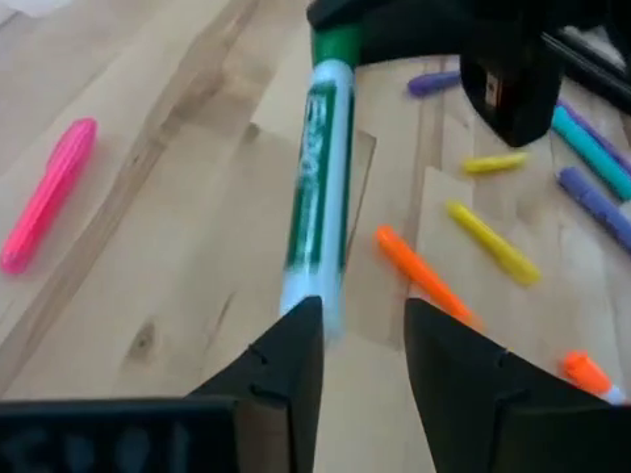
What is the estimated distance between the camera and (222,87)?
28.5cm

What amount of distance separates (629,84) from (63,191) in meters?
0.65

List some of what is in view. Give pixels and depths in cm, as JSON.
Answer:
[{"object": "green marker", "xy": [320, 184], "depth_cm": 13.1}]

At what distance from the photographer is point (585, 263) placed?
13.53 inches

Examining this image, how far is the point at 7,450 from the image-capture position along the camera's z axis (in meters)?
0.04

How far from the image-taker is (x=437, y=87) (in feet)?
1.26

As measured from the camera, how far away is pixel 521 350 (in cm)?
27.0

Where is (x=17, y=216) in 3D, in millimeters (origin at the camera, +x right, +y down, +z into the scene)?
(-135, -9, 195)

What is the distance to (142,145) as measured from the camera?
23.9 centimetres

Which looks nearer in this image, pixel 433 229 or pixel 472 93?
pixel 472 93

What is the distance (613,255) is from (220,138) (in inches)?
13.60

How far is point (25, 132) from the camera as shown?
217mm

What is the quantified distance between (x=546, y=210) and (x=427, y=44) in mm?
257

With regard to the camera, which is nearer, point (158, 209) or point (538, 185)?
point (158, 209)

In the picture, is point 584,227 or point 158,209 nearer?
point 158,209

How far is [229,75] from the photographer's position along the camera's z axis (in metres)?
0.29

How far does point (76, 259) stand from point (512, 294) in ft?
0.87

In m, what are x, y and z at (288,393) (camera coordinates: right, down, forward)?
(-0.004, 0.023, 0.061)
